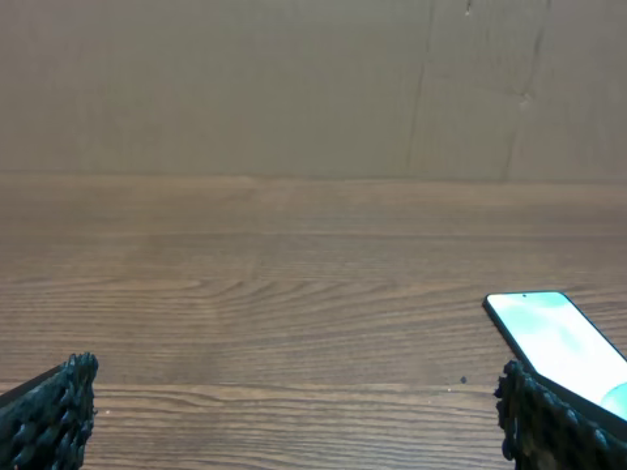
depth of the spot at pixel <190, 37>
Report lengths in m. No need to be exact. ~0.53 metres
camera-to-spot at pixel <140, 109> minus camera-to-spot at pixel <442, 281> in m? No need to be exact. ~0.16 metres
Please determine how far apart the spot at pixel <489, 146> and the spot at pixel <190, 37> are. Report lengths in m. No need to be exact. ~0.43 metres
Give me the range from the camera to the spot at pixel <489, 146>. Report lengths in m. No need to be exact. ~0.61 metres
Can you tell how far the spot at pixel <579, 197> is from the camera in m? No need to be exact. ~0.59 metres
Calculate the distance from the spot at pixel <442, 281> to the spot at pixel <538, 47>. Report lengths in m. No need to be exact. ~0.36 metres
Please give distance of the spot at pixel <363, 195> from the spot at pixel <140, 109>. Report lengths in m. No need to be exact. ~0.33 metres
